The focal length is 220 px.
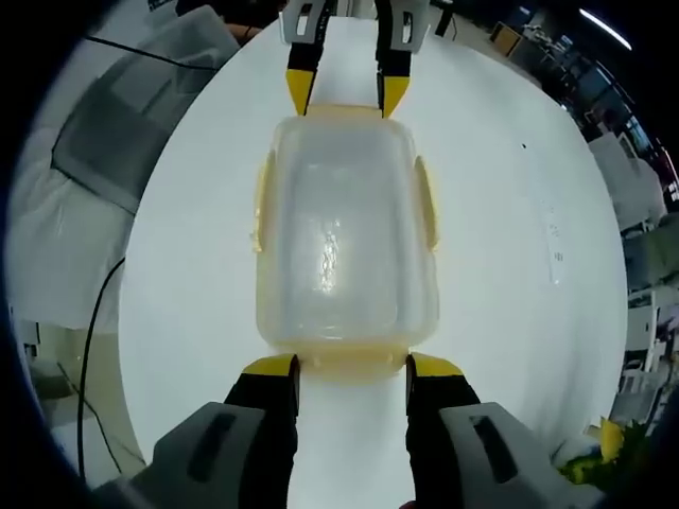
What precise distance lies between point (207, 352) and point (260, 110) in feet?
0.969

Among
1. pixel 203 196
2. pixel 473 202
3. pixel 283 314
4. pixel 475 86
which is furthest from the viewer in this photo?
pixel 475 86

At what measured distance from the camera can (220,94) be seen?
243mm

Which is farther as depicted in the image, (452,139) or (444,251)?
(452,139)

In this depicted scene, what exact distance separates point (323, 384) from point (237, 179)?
0.726 ft

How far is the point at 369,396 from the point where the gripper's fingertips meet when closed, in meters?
0.085

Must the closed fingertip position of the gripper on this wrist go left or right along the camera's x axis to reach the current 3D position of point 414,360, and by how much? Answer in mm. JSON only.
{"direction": "right", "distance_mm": 20}

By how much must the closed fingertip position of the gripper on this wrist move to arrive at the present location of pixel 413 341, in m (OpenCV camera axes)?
(0.045, 0.017, 0.051)

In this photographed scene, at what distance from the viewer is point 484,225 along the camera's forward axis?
8.91 inches

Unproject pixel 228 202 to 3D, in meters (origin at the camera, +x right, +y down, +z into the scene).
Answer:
(-0.123, -0.058, 0.204)

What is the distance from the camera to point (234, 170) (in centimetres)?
21.3

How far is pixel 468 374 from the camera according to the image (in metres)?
0.187

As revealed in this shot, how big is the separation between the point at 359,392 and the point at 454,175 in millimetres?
259

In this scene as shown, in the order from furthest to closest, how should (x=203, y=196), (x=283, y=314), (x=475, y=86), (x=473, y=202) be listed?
(x=475, y=86) > (x=473, y=202) > (x=203, y=196) > (x=283, y=314)

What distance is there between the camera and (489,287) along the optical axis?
0.210m

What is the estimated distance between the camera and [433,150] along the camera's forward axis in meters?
0.244

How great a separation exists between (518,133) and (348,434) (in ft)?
1.774

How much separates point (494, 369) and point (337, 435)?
181 millimetres

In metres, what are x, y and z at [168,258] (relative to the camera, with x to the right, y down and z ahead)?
(-0.192, 0.000, 0.184)

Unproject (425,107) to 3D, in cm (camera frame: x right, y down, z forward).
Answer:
(11.6, -22.4, 26.5)

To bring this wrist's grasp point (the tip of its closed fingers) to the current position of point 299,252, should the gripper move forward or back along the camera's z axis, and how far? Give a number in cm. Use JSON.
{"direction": "forward", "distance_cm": 4.5}

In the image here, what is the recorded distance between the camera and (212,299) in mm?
181

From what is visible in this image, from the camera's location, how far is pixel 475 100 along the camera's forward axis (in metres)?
0.294

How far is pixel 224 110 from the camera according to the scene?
234 millimetres

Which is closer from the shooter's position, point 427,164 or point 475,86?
point 427,164

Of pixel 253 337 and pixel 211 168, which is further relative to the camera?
pixel 211 168

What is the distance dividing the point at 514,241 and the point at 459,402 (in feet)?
0.815
